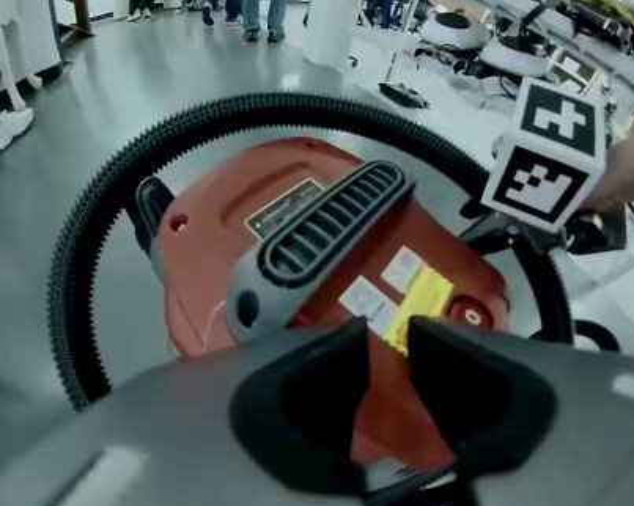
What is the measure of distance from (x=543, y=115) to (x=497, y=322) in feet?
0.481

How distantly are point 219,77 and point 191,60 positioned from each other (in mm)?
437

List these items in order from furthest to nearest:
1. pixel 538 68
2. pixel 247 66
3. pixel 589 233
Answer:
pixel 247 66, pixel 538 68, pixel 589 233

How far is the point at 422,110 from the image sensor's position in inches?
53.72

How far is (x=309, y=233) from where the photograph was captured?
0.368ft

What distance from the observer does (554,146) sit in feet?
0.269

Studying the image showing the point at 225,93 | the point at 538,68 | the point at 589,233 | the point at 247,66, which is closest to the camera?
the point at 589,233

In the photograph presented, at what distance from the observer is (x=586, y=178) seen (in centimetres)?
7.8

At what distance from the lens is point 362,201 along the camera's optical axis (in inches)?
4.90

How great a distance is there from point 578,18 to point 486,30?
1.937ft

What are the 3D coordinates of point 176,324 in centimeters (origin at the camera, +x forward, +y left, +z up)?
(13.4, 7.9, -4.2)

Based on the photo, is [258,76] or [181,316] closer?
[181,316]

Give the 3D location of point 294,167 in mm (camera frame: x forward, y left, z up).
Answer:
(177, 19, 65)

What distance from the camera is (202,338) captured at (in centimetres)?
12.4

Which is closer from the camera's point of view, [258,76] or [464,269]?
[464,269]

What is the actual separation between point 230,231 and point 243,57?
181.0 centimetres

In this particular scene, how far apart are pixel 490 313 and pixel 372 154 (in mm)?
848

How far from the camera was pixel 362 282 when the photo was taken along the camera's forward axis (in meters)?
0.144

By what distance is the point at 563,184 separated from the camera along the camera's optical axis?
0.300 feet

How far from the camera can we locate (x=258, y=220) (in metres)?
0.155

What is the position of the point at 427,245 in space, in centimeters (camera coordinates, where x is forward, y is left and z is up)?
(16.2, -7.9, 0.3)

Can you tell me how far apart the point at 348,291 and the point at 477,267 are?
10.5 cm

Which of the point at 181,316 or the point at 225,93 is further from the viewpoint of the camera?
the point at 225,93
